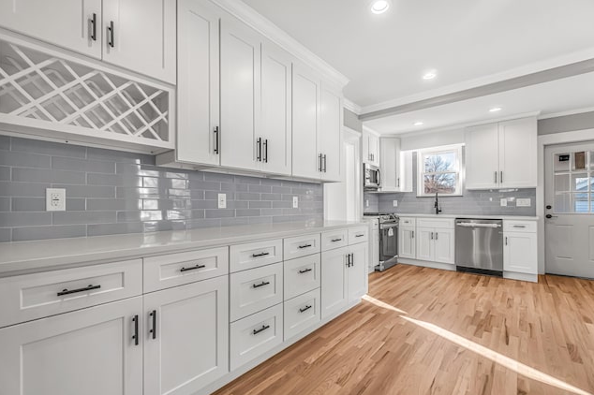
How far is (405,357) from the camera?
6.61ft

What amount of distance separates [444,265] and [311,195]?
9.82ft

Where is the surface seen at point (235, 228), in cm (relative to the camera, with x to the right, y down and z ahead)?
(-48, 25, 212)

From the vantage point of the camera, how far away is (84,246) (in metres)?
1.23

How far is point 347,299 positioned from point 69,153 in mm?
2517

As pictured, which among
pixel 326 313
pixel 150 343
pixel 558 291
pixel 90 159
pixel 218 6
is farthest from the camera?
pixel 558 291

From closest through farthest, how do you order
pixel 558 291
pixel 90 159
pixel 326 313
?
pixel 90 159
pixel 326 313
pixel 558 291

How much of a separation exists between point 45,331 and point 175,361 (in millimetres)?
596

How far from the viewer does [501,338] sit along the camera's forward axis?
2.29 metres

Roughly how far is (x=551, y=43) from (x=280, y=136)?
9.10 ft

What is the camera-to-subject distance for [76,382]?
3.54 ft

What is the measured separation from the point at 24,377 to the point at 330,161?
9.03 feet

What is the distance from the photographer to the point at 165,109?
5.63 feet

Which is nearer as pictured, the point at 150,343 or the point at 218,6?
the point at 150,343

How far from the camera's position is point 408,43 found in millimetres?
2631

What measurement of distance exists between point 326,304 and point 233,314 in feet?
3.53

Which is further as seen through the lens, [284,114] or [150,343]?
[284,114]

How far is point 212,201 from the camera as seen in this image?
222 centimetres

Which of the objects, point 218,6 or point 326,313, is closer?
point 218,6

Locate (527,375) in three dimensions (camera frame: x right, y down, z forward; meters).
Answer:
(1.54, 1.19, 1.80)

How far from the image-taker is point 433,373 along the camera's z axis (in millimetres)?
1828

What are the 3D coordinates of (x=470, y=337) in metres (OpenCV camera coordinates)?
(1.49, 1.20, 2.30)

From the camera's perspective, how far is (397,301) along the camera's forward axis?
10.3ft
